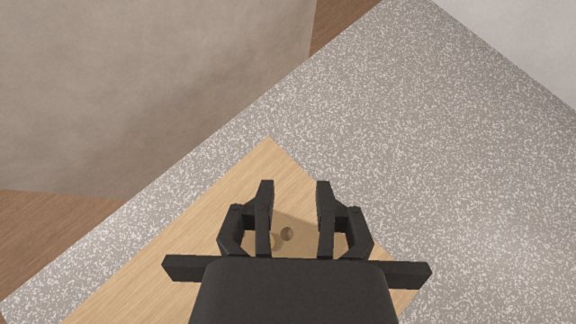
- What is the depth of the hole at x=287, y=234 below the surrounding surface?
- 0.007 m
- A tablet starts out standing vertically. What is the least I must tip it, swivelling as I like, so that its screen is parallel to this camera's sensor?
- 76 deg
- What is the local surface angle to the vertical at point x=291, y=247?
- 90 deg
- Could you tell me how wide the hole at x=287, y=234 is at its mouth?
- 0.020 m
